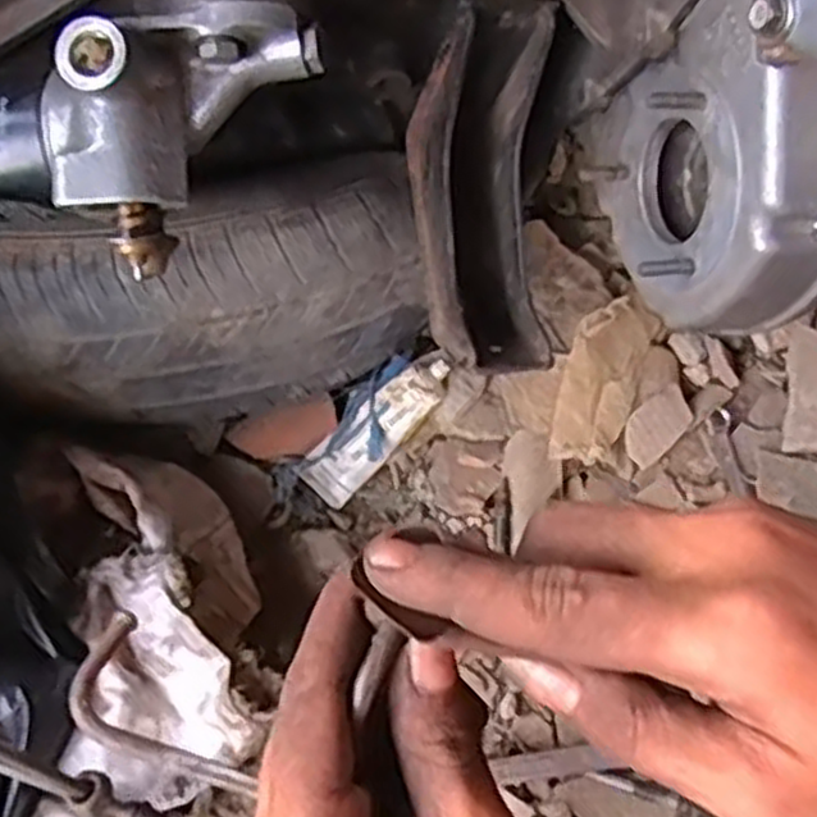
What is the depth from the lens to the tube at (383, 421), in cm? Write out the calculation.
Edges: (437, 352), (312, 490)
Actual size across the view ≈ 13.3 cm
Size in the image = √((437 − 312)² + (490 − 352)²) = 186 px
Focal length ≈ 960 px
Distance = focal length × actual size ÷ size in the image = 960 × 13.3 ÷ 186 = 68.6 cm
